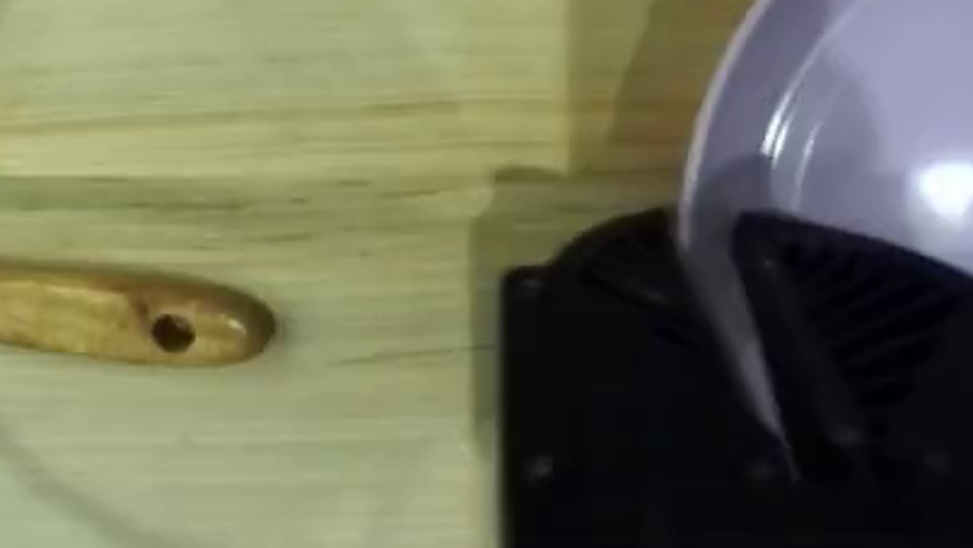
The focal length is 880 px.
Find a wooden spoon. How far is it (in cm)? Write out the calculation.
Location: (92, 312)
Endpoints: (2, 342), (11, 261)
Apparent span = √((11 - 2)² + (342 - 261)²) = 81 px
Actual span ≈ 1.9 cm
Depth = focal length · actual span / apparent span = 880 · 1.9 / 81 = 20.6 cm
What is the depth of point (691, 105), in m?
0.209
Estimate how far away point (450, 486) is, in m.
0.223
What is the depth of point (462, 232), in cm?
21.2
